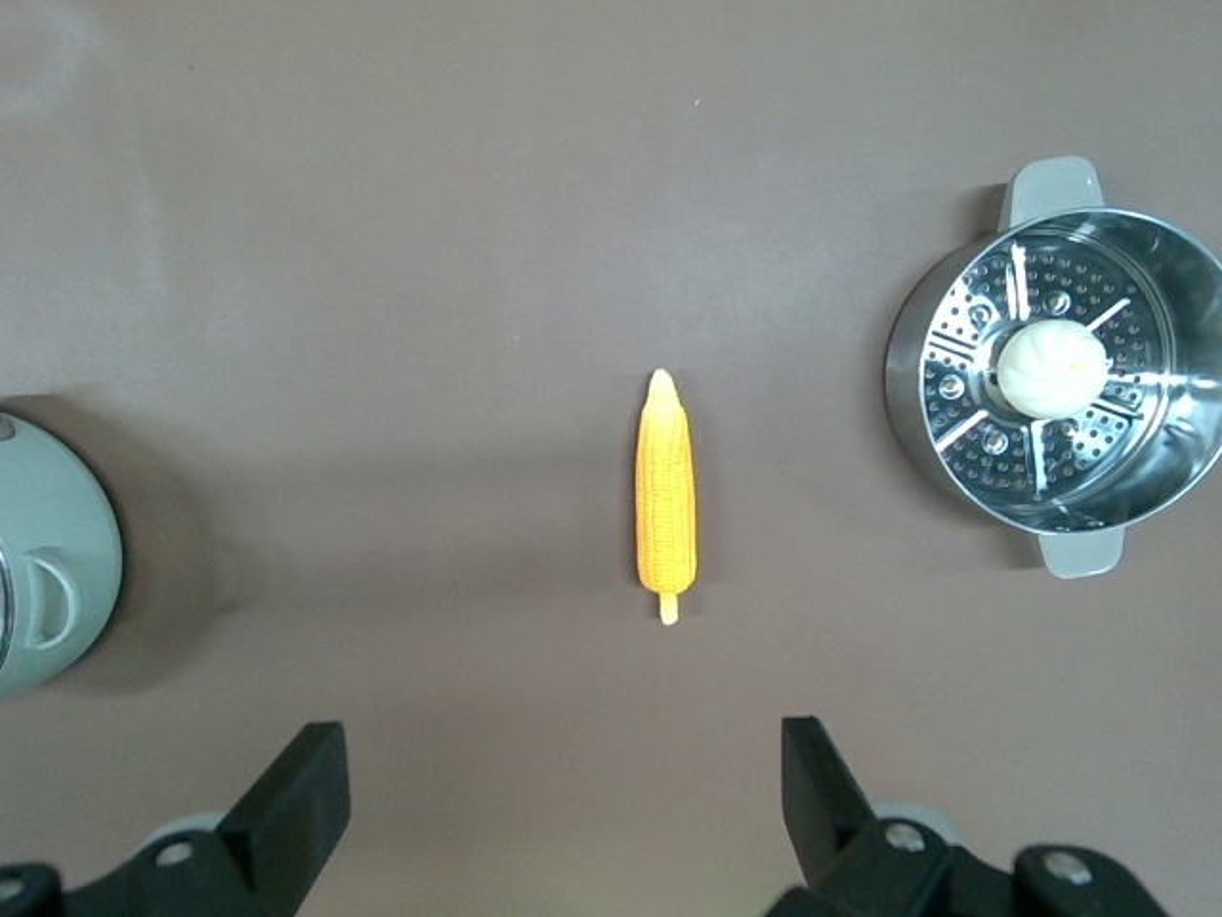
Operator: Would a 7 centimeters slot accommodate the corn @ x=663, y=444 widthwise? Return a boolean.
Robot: true
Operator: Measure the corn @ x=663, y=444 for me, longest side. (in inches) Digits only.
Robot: 8.4
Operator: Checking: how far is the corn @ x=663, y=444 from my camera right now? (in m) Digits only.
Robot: 0.599
